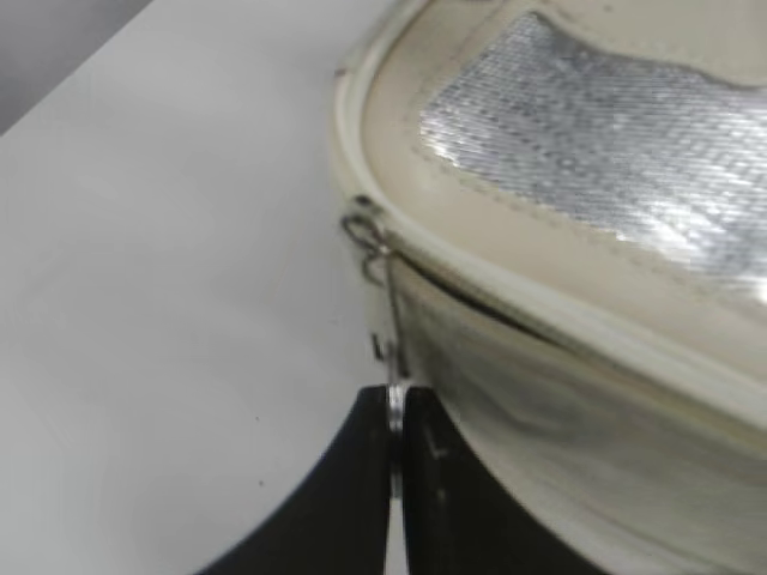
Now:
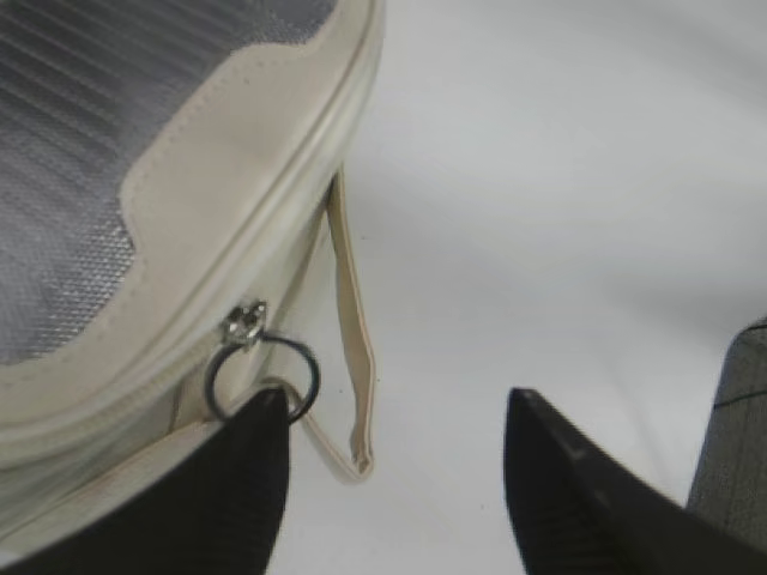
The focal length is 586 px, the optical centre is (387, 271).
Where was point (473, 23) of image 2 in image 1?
out of view
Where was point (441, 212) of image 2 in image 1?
out of view
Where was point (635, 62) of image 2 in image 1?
out of view
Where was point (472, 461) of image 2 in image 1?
out of view
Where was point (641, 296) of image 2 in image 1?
out of view
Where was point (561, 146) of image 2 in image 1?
out of view
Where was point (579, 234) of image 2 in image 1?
out of view
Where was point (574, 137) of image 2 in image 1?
out of view
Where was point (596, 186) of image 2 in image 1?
out of view
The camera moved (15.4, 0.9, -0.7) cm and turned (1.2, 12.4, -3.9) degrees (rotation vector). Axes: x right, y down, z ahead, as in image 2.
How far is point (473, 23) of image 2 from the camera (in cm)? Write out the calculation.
In image 1: out of view, so can't triangulate
Depth ≈ 35.3 cm
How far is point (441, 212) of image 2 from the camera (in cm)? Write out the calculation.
In image 1: out of view, so can't triangulate
Depth ≈ 28.3 cm
